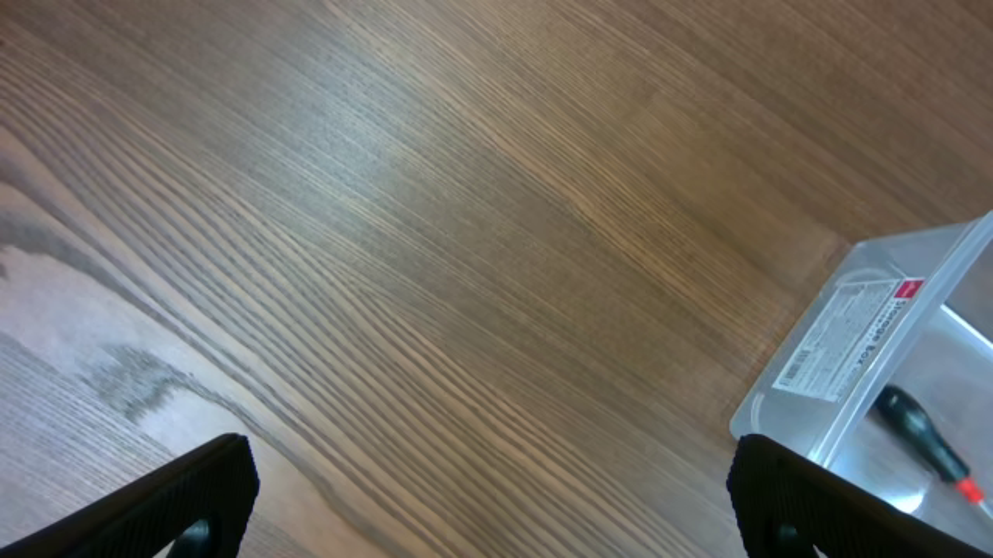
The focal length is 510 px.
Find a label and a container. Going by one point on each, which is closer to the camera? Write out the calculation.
Label: pixel (857, 318), depth ~ 27.2 cm
Container: pixel (894, 326), depth ~ 24.0 cm
Compare the depths: 24.0 < 27.2
Closer to the camera: container
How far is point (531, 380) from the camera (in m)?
0.32
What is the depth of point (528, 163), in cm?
32.4
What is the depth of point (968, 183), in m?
0.34
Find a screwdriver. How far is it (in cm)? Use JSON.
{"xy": [902, 411], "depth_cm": 32.7}
